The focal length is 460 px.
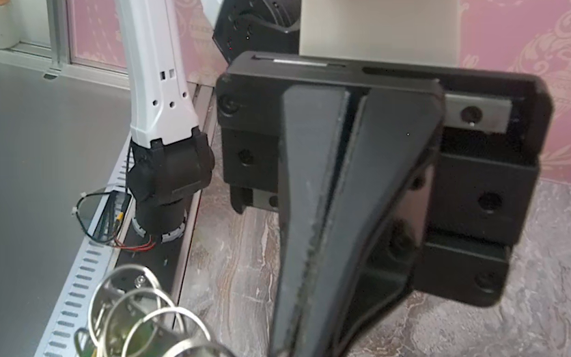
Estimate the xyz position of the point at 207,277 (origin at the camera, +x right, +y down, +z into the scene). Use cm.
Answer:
(-9.6, 11.0, 55.3)

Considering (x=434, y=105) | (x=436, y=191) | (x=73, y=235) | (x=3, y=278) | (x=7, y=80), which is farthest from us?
(x=7, y=80)

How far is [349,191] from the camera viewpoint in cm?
12.1

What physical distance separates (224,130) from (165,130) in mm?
306

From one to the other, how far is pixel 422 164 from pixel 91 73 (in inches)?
29.32

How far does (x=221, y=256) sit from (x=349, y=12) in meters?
0.462

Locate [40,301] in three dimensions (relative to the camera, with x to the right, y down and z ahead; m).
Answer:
(-0.267, 0.126, 0.470)

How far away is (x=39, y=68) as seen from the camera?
72.7 cm

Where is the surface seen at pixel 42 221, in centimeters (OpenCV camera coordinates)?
(-30.3, 5.2, 53.4)

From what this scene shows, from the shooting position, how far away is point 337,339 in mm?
109

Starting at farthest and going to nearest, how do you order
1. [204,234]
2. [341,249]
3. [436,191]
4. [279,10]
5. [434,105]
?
[204,234] > [279,10] > [436,191] > [434,105] > [341,249]

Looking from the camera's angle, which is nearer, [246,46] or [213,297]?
[246,46]

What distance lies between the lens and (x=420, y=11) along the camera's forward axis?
0.145m

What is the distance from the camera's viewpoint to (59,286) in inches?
19.19

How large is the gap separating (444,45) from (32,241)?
1.694 ft

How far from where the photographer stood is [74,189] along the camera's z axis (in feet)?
1.899

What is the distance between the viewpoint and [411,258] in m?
0.155

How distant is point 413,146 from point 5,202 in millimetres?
564

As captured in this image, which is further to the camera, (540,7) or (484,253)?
(540,7)

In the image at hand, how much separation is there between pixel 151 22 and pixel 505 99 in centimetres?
35.1

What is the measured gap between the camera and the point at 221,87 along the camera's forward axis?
0.513ft

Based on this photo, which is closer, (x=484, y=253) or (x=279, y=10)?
(x=484, y=253)

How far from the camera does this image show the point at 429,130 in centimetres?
13.2
